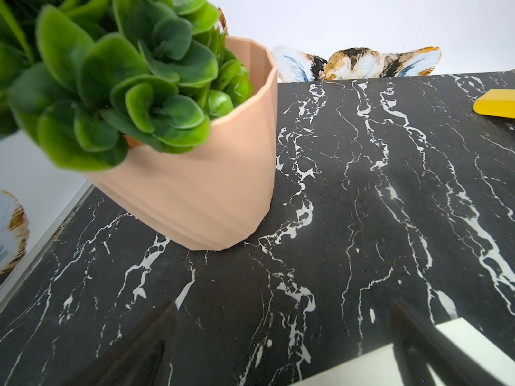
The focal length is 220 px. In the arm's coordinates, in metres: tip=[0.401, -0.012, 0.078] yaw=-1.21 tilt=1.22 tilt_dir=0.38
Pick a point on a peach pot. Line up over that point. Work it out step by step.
Peach pot: pixel (200, 195)
Going straight down, the gripper lands at: (290, 341)
Error right in the picture: about -0.045 m
Error up in the picture: about 0.050 m
Picture right, in the arm's axes = (cos(yaw), sin(yaw)) = (cos(-1.21), sin(-1.21)) = (0.353, -0.936)
Picture up, in the arm's axes = (-sin(yaw), cos(yaw)) = (0.936, 0.353)
Move = error right * picture right + error up * picture up = -0.045 * (0.353, -0.936) + 0.050 * (0.936, 0.353) = (0.031, 0.060) m
New position = tip + move = (0.401, -0.012) + (0.031, 0.060) = (0.432, 0.048) m
Length of the move = sqrt(0.031^2 + 0.060^2) = 0.068 m
Lined up already (within 0.02 m)? 0.068 >= 0.02, so no
